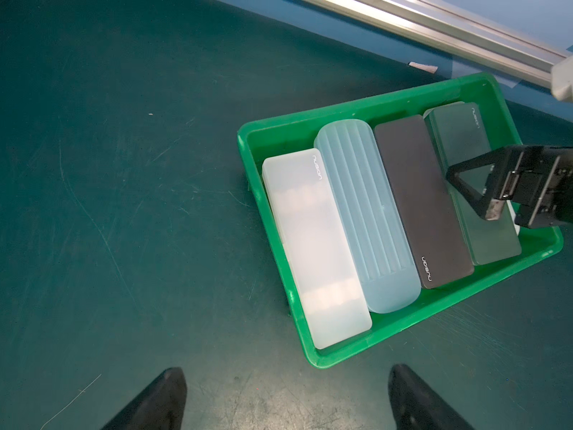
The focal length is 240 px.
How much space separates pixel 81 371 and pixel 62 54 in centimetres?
33.4

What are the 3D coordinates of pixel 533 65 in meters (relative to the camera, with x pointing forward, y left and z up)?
(0.363, -0.372, 0.210)

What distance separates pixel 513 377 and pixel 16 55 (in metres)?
0.735

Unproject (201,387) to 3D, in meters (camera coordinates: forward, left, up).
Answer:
(0.256, 0.092, -0.175)

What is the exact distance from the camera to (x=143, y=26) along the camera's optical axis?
31.6 centimetres

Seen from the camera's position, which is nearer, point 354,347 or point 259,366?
point 354,347

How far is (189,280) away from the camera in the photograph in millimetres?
273

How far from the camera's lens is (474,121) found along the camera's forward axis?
31.6 cm

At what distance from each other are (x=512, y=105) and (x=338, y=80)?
0.317 m

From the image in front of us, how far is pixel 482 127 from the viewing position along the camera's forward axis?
1.039ft

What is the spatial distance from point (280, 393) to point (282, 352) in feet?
0.134

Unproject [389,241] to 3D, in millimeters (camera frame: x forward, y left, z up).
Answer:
(276, -119, -30)

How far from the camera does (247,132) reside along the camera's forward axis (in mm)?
254

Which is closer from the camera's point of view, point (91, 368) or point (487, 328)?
point (91, 368)

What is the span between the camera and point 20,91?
277mm

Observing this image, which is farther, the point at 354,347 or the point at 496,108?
the point at 496,108

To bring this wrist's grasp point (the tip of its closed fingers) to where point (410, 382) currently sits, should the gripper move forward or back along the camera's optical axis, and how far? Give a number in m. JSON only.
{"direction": "back", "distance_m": 0.019}

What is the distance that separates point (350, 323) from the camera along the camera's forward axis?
24.5 cm

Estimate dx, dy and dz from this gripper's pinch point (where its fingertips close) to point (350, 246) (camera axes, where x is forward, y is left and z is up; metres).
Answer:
(0.171, -0.069, 0.020)

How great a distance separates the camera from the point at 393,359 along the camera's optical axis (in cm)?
29.9

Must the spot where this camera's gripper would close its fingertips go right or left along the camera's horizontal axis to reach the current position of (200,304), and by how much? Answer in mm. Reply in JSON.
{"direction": "left", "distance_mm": 99}

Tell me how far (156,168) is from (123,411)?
26.5cm

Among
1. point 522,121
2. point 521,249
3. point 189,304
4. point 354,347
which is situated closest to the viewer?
point 354,347

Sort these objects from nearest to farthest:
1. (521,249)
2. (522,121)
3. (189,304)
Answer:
(189,304) → (521,249) → (522,121)

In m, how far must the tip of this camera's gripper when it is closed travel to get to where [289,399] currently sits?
0.228

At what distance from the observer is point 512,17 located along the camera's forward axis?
0.330 metres

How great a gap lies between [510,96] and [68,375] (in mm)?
710
